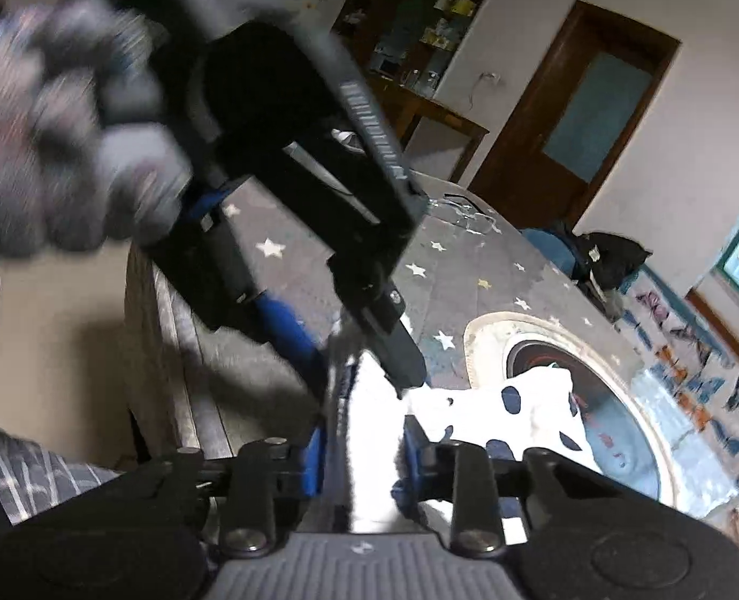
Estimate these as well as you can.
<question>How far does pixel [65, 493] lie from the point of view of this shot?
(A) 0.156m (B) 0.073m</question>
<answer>(A) 0.156m</answer>
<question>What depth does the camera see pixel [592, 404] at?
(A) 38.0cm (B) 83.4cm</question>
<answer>(A) 38.0cm</answer>
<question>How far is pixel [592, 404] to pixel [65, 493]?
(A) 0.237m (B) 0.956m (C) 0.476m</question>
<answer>(C) 0.476m</answer>
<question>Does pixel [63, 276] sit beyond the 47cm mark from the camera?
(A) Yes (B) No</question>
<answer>(A) Yes</answer>
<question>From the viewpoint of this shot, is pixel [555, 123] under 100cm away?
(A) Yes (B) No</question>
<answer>(B) No</answer>
